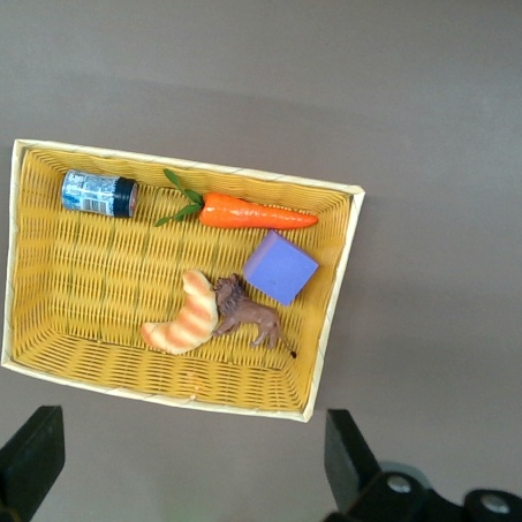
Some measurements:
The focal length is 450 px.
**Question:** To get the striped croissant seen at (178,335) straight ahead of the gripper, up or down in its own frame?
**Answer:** down

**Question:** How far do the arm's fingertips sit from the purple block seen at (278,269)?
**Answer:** 36.0 cm

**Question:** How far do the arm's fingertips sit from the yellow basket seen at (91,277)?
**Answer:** 44.9 cm

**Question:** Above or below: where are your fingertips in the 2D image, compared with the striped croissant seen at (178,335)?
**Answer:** below

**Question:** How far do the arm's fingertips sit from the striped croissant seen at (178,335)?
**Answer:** 40.2 cm

